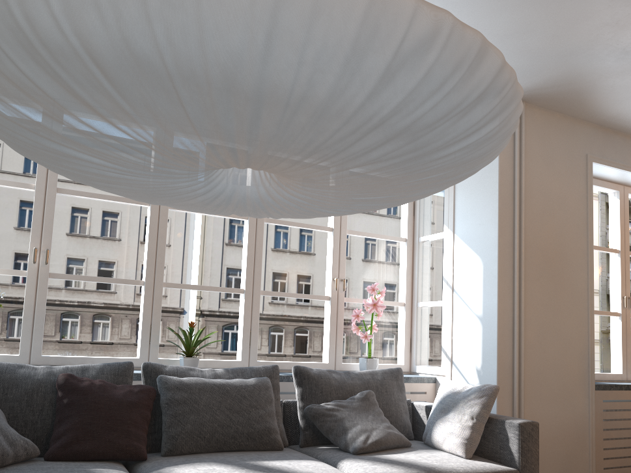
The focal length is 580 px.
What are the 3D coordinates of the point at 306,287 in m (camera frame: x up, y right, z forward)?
(-4.84, -0.86, 53.84)

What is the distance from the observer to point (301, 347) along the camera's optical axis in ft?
172

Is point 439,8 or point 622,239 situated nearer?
point 439,8

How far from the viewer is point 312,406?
10.8ft

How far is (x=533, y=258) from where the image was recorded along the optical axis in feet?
13.3

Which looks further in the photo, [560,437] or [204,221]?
[204,221]

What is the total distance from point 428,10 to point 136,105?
0.58 metres

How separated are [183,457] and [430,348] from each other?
160ft

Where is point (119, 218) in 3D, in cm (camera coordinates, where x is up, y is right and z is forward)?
(175, -1916, 5657)

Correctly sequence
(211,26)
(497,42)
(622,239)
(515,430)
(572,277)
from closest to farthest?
(211,26), (515,430), (497,42), (572,277), (622,239)

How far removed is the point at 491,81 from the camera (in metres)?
1.22

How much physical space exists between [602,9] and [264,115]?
261 centimetres

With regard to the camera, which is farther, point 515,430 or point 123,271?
point 123,271

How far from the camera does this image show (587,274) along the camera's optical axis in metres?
4.27

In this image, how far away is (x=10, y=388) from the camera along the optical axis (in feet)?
8.93

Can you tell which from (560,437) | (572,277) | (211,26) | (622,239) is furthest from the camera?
(622,239)

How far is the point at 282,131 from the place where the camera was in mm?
1214

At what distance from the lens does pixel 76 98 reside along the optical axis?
1.18 m

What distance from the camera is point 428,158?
1.41m

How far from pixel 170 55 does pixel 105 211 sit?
5902cm

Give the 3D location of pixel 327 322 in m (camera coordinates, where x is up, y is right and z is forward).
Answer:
(-2.83, 0.41, 18.78)

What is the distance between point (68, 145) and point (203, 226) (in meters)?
54.5

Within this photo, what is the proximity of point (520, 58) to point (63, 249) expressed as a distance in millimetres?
57691
